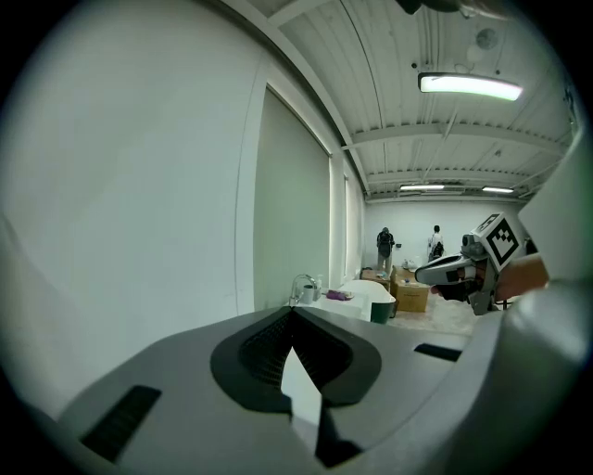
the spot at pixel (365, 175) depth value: 2.9 metres.
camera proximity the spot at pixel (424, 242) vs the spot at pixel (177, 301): The spot at pixel (177, 301).
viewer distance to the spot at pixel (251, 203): 0.6 metres.
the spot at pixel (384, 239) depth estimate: 3.2 metres.
